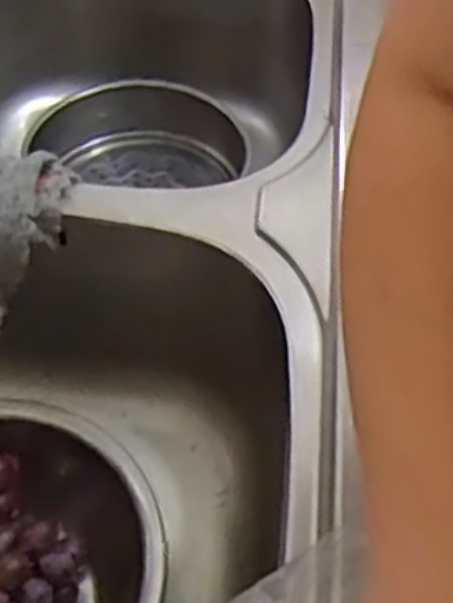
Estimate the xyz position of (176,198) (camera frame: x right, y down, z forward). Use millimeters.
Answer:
(-33, -67, 576)

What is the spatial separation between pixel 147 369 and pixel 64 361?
0.222 ft

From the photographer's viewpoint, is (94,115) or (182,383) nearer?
(182,383)

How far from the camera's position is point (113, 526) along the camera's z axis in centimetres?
63.8

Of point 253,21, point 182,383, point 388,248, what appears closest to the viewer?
point 388,248

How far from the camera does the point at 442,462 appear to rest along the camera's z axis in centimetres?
31.0

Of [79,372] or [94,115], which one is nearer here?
[79,372]

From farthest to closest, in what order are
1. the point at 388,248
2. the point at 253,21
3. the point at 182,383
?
the point at 253,21 > the point at 182,383 > the point at 388,248

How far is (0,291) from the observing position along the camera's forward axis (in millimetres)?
601

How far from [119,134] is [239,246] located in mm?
345

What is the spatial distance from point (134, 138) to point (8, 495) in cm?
38.3

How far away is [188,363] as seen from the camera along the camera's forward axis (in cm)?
63.4

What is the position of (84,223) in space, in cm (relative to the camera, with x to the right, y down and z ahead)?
(-9.1, -5.1, 57.5)

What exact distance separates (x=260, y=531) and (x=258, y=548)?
1.1 cm

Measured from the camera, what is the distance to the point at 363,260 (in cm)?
32.6

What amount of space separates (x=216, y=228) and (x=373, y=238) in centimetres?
24.7

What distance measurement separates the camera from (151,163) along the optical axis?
0.850 meters

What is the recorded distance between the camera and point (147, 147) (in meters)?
0.856

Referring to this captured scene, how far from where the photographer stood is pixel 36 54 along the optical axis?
2.850ft

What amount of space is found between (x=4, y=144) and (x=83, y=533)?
0.418 metres

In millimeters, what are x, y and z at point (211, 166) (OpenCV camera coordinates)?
(-14, -130, 852)

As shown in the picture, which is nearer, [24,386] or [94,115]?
[24,386]

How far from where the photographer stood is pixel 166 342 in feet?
2.073
